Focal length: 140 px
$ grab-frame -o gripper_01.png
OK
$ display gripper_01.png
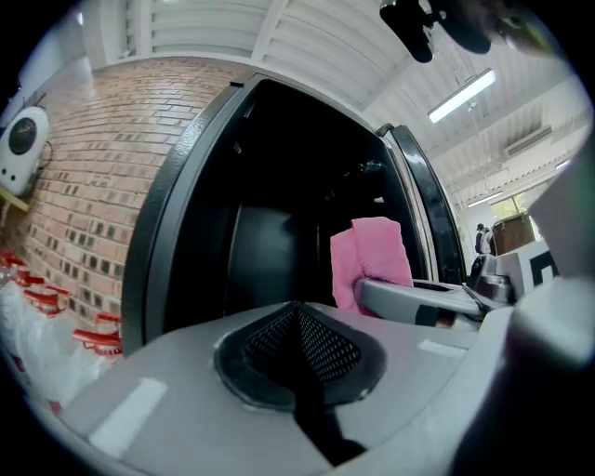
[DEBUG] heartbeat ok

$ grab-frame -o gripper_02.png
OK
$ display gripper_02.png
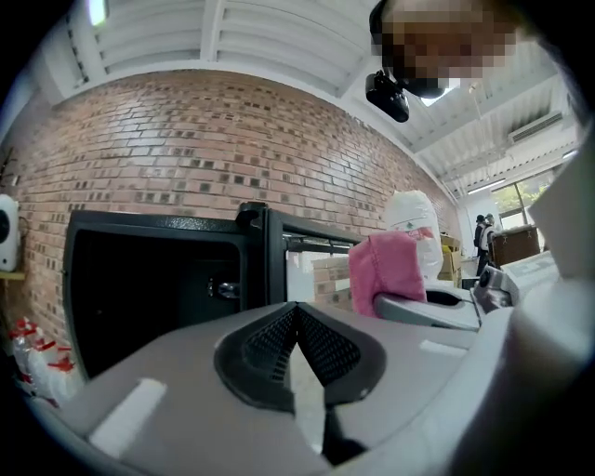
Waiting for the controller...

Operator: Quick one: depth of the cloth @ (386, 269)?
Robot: 11.5 centimetres
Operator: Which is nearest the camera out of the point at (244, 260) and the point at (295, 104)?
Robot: The point at (244, 260)
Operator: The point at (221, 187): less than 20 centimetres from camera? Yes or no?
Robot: No
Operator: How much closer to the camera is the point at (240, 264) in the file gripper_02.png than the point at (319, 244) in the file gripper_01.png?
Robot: 29.5 centimetres
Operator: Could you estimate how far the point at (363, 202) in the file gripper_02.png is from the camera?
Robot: 88.3 centimetres
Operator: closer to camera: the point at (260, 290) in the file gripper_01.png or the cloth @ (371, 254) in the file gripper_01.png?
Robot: The cloth @ (371, 254) in the file gripper_01.png
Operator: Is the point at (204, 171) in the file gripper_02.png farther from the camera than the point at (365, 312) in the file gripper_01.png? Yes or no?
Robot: Yes
